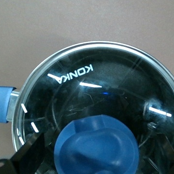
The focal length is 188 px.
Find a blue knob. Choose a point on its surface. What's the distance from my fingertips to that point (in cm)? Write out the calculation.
Where the fingertips would meet: at (100, 136), depth ≈ 16.4 cm
Blue knob: at (96, 148), depth ≈ 13.2 cm
Forward = object depth - fingertip depth = 13.2 - 16.4 = -3.2 cm
Right of the fingertips ≈ -0.1 cm
Down from the fingertips ≈ -0.4 cm
Straight-line distance = sqrt(forward^2 + right^2 + down^2) = sqrt((-3.2)^2 + (-0.1)^2 + (-0.4)^2) = 3.2 cm
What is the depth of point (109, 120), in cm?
13.8
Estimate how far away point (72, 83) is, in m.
0.180
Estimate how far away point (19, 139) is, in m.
0.184
